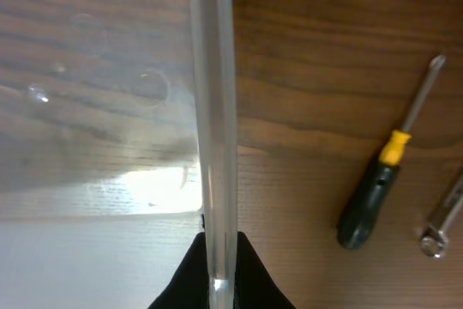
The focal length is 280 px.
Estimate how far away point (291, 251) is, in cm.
24.1
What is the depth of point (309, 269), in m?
0.252
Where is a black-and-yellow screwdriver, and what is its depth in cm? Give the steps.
Pixel: (358, 217)
Opposite edges: (344, 247), (440, 55)
Span in the image = √((440 - 344)² + (247 - 55)²) = 215 px
Physical span ≈ 14.7 cm
Depth = focal length × physical span / span in the image = 280 × 14.7 / 215 = 19.1 cm
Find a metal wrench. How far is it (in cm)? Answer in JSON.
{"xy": [435, 240], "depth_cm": 23.1}
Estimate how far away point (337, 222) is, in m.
0.229
